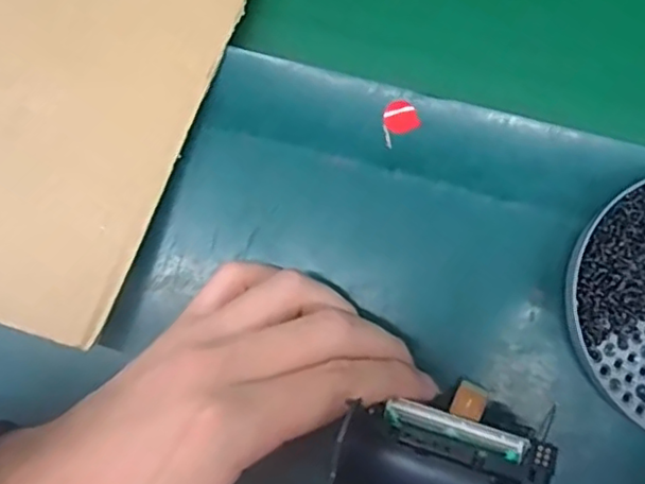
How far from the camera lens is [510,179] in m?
0.299

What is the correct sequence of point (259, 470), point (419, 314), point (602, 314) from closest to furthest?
point (259, 470), point (602, 314), point (419, 314)

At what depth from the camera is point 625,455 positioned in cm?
28.8

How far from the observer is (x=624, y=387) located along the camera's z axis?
27.5cm

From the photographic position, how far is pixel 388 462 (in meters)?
0.262

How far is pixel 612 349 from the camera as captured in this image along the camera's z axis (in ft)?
0.907

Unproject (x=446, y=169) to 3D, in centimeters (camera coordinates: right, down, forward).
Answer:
(6.0, -3.5, 30.5)

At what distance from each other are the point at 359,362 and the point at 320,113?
0.123 m

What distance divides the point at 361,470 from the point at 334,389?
36 mm

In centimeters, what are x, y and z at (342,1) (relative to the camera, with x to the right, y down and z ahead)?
(1.1, -13.0, 33.7)

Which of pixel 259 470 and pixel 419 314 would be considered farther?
pixel 419 314

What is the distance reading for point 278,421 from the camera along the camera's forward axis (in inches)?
9.52

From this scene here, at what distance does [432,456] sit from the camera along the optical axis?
0.258 metres

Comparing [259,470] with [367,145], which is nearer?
[259,470]

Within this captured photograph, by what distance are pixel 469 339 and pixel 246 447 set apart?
4.49 inches

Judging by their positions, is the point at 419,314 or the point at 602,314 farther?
the point at 419,314

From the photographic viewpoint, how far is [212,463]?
23.5 cm

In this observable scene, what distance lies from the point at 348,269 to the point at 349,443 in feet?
0.255

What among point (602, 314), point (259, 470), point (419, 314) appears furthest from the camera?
point (419, 314)

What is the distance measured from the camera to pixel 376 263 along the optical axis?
12.20 inches

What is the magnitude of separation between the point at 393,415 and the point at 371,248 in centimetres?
7.7

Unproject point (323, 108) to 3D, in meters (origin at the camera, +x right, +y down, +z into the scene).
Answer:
(0.002, -0.067, 0.317)

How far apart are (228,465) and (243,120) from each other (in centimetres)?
15.6
